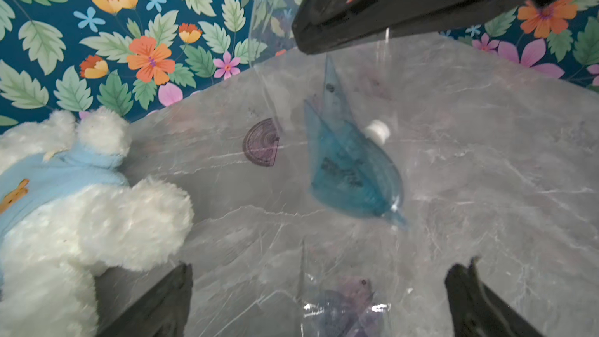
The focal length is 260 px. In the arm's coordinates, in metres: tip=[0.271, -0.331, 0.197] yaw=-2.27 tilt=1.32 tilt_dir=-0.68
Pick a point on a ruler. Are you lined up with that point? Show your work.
Ruler: at (344, 320)
Spot straight below the gripper: below the image
Offset right in the image ≈ 0.006 m
Offset up in the image ≈ 0.035 m
Image right, in the arm's axes = (cos(yaw), sin(yaw)) = (cos(-2.27), sin(-2.27)) = (-0.644, -0.765)
Image up, in the arm's axes = (-sin(yaw), cos(yaw)) = (0.765, -0.644)
Move = offset right * image right + offset up * image up = 0.006 * (-0.644, -0.765) + 0.035 * (0.765, -0.644) = (0.023, -0.027) m
New position = tip + move = (0.271, -0.331) + (0.023, -0.027) = (0.294, -0.358) m
Distance to move = sqrt(0.023^2 + (-0.027)^2) = 0.035 m
Lined up (within 0.02 m)? 0.035 >= 0.02, so no
